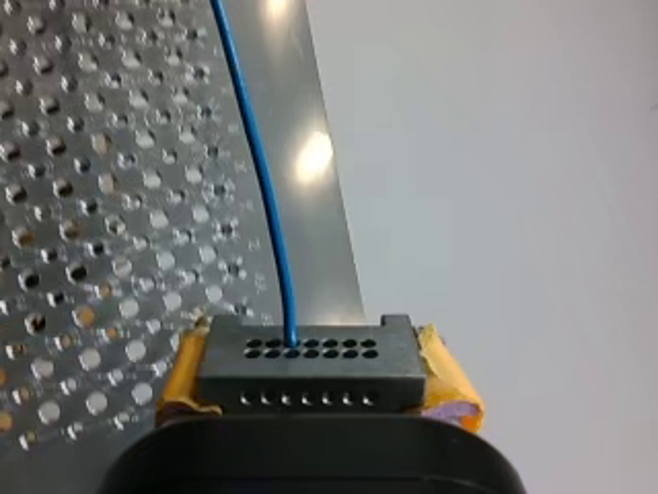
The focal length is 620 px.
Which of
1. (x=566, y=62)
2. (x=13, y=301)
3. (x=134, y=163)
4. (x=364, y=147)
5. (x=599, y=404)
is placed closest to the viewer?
(x=13, y=301)

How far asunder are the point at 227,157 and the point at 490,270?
820 mm

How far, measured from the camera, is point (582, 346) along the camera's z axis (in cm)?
109.4

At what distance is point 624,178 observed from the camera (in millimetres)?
1166

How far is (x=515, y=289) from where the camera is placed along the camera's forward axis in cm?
106.5

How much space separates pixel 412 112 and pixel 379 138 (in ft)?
0.25

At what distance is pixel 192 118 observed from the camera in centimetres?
30.1

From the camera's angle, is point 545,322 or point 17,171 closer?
point 17,171

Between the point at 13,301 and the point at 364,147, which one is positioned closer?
the point at 13,301

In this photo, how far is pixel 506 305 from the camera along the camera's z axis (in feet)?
3.46

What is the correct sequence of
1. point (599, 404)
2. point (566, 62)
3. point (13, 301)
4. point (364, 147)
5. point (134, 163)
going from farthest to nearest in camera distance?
1. point (566, 62)
2. point (599, 404)
3. point (364, 147)
4. point (134, 163)
5. point (13, 301)

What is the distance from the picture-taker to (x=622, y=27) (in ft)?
3.97

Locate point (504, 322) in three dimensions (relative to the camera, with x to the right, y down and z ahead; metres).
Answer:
(0.293, 0.126, 1.050)

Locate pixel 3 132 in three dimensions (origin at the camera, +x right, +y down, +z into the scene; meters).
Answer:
(-0.148, -0.052, 0.277)

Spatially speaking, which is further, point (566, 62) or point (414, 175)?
point (566, 62)

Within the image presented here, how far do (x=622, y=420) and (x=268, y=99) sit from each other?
1.02 metres

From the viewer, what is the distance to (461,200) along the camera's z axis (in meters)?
1.05

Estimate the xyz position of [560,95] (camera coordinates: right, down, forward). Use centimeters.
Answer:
(41.5, -27.1, 114.8)

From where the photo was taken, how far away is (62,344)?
0.27 meters

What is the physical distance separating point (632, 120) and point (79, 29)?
44.56 inches

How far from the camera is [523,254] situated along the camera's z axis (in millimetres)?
1079

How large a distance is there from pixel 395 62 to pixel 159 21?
0.80 m

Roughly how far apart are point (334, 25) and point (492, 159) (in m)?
0.35
